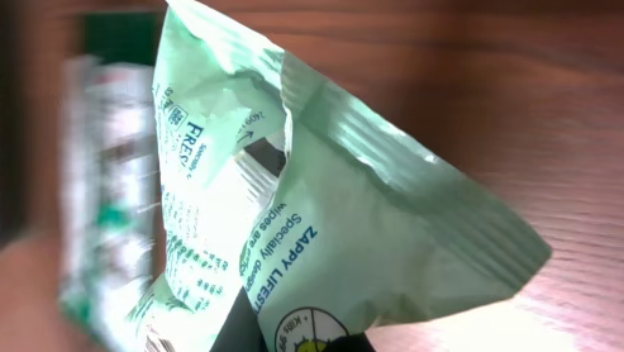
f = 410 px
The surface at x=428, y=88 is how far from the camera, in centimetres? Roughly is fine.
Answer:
Roughly 18 centimetres.
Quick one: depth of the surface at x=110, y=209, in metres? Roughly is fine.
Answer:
0.33 metres, roughly.
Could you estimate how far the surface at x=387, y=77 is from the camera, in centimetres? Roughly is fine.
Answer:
About 19 centimetres.
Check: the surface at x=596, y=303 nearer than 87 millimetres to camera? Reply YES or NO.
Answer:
NO.
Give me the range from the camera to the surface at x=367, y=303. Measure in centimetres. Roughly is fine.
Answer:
Approximately 8 centimetres.
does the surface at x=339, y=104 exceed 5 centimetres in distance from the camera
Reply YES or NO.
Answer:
YES.
